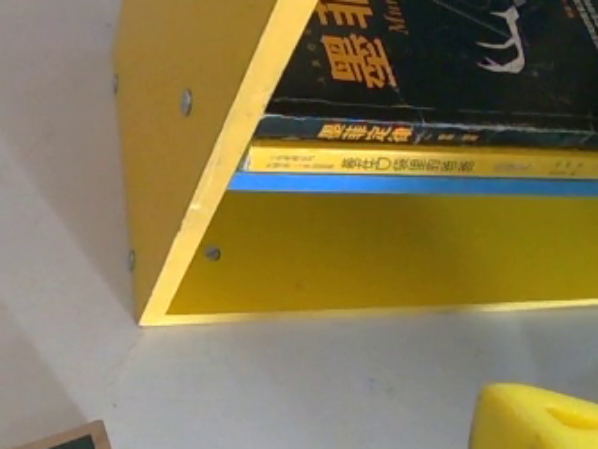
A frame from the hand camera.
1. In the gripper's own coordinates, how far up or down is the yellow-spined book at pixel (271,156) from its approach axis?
1.5 inches down
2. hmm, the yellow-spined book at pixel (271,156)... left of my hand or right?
right
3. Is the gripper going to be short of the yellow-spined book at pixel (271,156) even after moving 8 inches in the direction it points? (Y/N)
N
